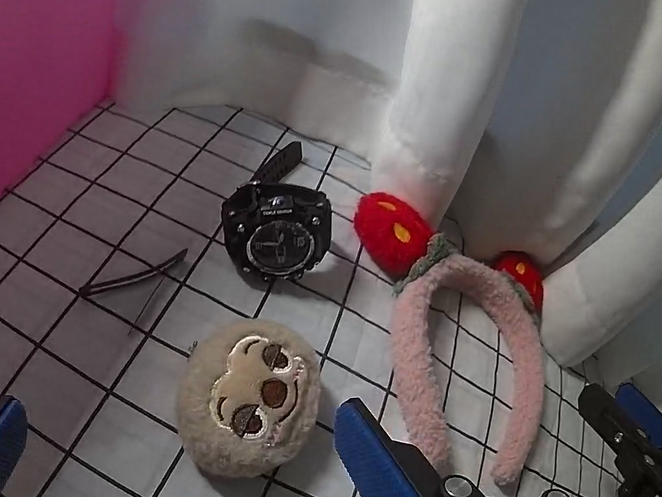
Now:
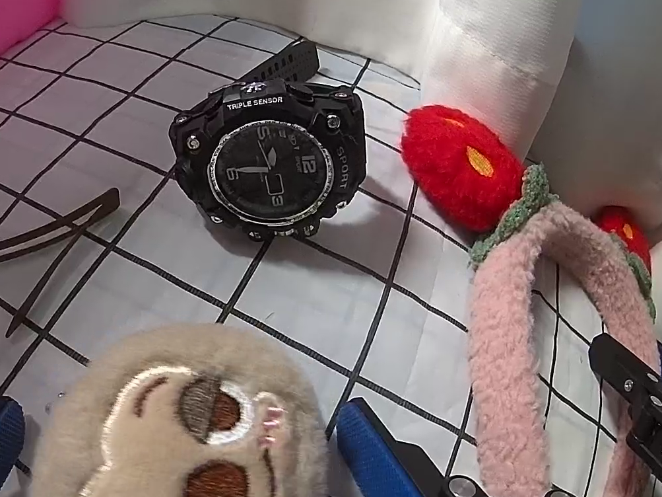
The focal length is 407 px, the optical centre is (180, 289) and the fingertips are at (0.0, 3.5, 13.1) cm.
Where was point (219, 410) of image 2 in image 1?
[279, 359]
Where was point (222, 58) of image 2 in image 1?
[237, 149]
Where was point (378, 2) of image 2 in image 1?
[348, 106]
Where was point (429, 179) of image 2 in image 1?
[369, 243]
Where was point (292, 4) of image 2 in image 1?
[284, 102]
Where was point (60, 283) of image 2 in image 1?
[155, 305]
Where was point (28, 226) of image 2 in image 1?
[130, 270]
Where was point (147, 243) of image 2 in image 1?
[205, 282]
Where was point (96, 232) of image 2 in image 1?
[172, 275]
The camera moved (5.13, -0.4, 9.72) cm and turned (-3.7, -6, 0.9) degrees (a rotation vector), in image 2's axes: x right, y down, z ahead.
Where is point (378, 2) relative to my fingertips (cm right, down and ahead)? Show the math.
Same point in image 1: (348, 106)
Lens distortion: too large to triangulate
Depth by eye: about 17.7 cm
Right of the camera: about 11.9 cm
Down from the camera: about -17.2 cm
Offset = (right, down, depth) - fingertips = (11.9, -17.2, 17.7) - (0.0, 3.5, 13.1) = (11.9, -20.7, 4.6) cm
Between the fingers? no
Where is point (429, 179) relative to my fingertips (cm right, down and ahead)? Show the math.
Same point in image 1: (369, 243)
Lens distortion: too large to triangulate
Depth by eye: about 14.2 cm
Right of the camera: about 10.4 cm
Down from the camera: about -4.6 cm
Offset = (right, down, depth) - fingertips = (10.4, -4.6, 14.2) - (0.0, 3.5, 13.1) = (10.4, -8.1, 1.1) cm
Between the fingers? no
